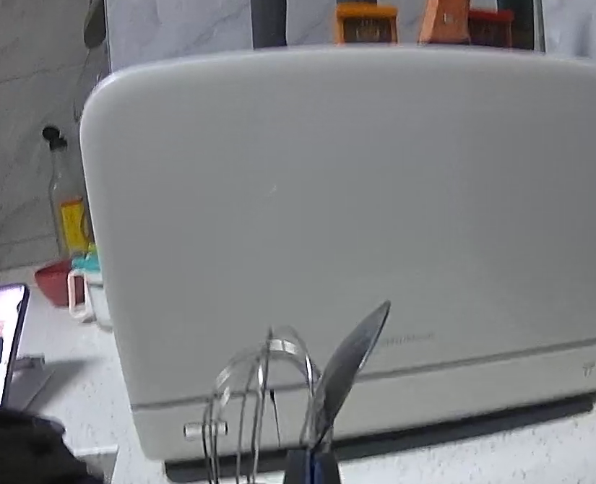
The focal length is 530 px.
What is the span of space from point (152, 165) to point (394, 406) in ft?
0.753

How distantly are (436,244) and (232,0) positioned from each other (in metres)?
0.271

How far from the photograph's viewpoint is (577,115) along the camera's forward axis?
0.336 meters

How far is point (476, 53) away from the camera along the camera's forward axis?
0.323 m

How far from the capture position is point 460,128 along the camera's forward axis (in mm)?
328

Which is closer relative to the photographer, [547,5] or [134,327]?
[134,327]

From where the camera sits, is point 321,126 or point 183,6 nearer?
point 321,126

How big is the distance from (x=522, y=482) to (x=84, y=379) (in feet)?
1.448

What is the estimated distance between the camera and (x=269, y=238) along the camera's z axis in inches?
12.84

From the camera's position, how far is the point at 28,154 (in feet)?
2.922

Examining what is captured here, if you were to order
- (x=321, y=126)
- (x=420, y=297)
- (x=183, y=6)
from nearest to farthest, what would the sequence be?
(x=321, y=126) → (x=420, y=297) → (x=183, y=6)

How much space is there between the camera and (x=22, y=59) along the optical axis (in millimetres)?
856

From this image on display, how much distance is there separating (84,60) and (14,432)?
2.797 feet

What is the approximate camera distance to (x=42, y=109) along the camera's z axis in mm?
879

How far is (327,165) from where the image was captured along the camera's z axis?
32.2cm

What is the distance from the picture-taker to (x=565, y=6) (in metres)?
0.425

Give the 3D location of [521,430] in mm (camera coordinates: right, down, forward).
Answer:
(176, 143, 380)

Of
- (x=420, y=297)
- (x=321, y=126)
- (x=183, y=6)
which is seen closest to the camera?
(x=321, y=126)

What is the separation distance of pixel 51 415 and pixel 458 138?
42.8 cm

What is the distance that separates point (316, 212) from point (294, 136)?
4.8cm

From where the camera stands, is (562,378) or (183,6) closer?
(562,378)

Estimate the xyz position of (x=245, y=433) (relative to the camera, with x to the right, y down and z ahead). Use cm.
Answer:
(-3.7, 13.1, 35.5)

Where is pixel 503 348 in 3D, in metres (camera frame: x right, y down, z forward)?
(0.150, 0.074, 0.368)
